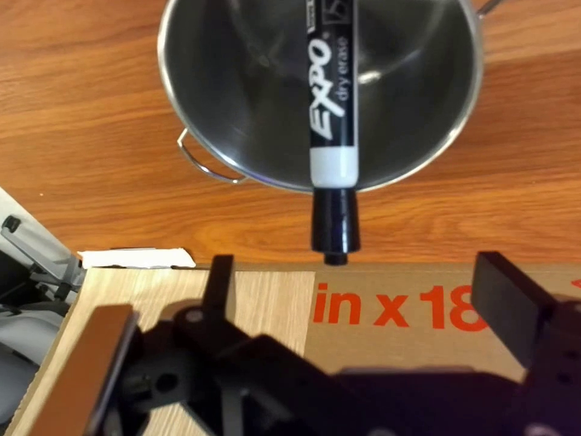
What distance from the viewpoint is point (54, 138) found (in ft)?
0.93

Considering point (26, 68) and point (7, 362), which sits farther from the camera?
point (7, 362)

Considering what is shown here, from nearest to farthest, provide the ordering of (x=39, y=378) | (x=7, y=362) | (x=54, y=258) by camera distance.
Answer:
1. (x=39, y=378)
2. (x=7, y=362)
3. (x=54, y=258)

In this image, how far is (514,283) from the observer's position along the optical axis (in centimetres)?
13.3

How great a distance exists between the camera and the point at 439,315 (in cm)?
29.3

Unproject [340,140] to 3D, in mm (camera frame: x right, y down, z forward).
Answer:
(16, -25, 144)

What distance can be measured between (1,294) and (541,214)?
2419 mm

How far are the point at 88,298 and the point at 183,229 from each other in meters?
0.14

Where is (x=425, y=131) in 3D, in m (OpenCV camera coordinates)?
(0.046, -0.030, 0.153)

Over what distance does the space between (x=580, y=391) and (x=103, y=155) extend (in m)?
0.28

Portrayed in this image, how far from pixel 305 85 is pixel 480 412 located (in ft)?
0.51

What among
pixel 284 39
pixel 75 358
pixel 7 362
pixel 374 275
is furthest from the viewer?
pixel 7 362

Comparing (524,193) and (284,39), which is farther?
(524,193)

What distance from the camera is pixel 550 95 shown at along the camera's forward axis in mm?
195

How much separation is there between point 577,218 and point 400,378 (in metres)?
0.21

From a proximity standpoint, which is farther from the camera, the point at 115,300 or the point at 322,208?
the point at 115,300

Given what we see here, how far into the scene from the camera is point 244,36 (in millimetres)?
188

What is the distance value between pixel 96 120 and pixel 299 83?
0.13m

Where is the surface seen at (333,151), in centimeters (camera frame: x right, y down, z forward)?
(1.4, -2.1, 14.4)

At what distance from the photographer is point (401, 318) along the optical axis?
299 millimetres

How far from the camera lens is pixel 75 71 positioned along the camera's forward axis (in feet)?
0.77

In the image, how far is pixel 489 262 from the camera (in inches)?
5.83

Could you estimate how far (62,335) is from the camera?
1.270 feet
